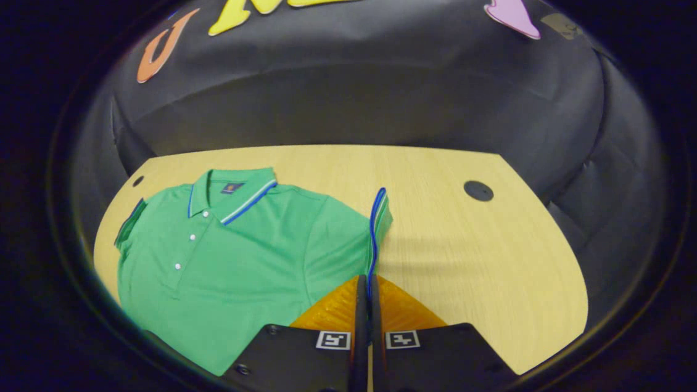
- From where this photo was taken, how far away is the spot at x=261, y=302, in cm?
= 14.2
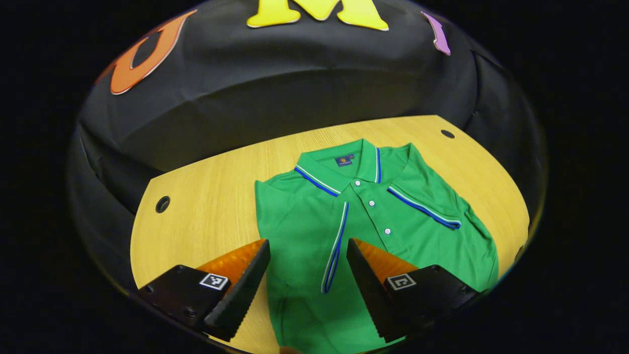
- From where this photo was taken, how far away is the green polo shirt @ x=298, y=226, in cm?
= 20.6
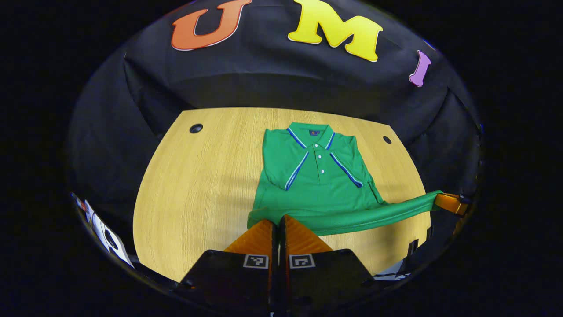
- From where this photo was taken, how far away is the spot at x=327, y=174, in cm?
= 37.4
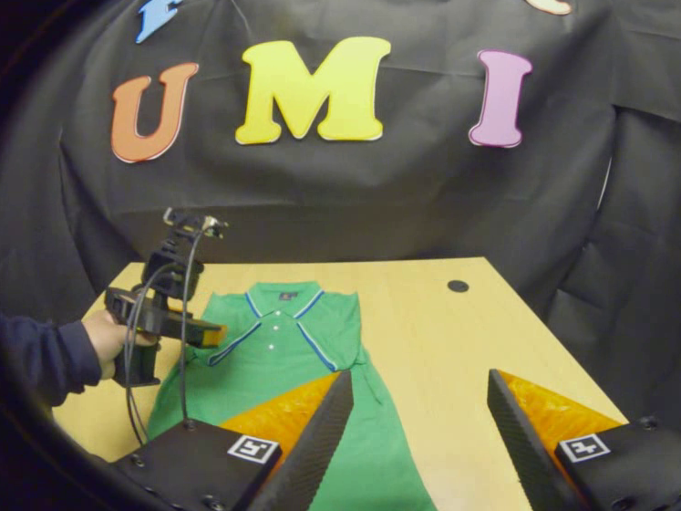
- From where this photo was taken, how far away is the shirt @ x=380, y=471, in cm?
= 26.8
